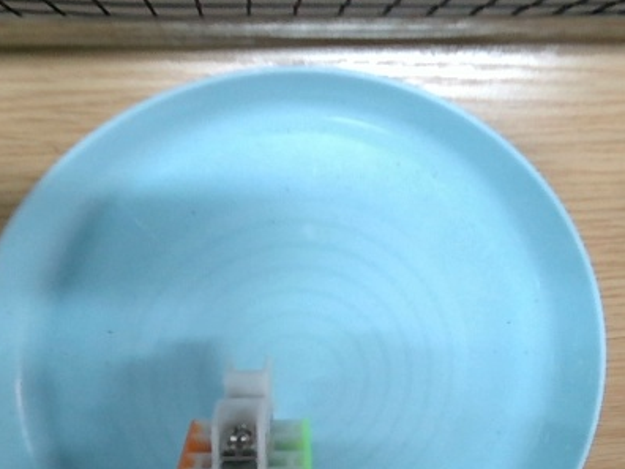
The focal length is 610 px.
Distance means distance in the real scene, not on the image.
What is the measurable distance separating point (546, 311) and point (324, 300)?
0.069 metres

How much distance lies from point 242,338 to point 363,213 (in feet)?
0.171

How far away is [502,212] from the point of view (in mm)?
182

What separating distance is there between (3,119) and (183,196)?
5.3cm

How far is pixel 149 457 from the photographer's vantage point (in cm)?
18.4

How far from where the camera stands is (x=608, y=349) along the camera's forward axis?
0.204m

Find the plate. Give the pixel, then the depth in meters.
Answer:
(303, 278), 0.183 meters

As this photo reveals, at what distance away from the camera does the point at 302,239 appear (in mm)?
181

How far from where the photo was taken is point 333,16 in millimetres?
177

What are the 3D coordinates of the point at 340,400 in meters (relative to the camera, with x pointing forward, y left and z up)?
(0.190, -0.009, -0.053)

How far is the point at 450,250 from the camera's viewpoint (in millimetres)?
186

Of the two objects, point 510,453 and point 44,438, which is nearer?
point 44,438

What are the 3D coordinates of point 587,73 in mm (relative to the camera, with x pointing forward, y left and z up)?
(190, -82, 47)

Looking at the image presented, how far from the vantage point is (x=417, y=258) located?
18.6 cm

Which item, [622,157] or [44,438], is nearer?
[44,438]

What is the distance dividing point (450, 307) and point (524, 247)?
28 millimetres

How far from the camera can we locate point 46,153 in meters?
0.171
